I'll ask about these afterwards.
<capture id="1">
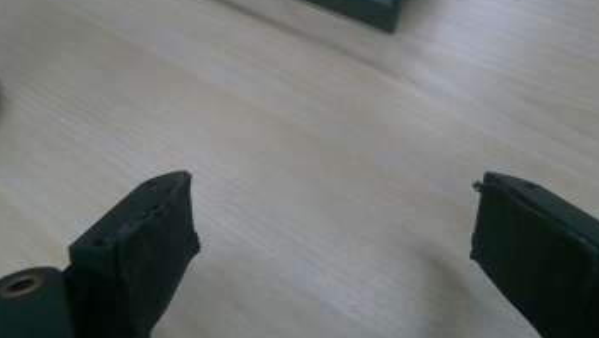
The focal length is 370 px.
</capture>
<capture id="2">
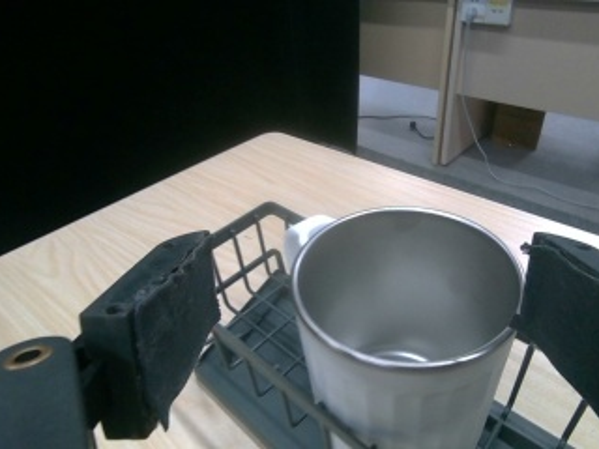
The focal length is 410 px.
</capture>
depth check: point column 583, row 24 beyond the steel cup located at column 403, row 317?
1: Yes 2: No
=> 1
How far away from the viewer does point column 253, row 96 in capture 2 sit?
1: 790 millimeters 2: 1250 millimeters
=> 2
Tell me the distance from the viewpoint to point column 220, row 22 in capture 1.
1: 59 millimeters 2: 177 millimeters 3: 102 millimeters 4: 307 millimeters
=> 2
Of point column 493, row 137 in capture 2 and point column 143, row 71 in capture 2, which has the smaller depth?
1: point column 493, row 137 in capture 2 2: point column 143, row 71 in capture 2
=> 2
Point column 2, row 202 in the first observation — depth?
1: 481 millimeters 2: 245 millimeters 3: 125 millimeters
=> 3
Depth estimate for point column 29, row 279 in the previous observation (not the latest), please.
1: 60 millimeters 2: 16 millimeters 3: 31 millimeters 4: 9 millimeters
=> 1
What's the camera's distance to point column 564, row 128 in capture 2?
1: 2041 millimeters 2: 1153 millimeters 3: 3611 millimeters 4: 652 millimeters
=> 1
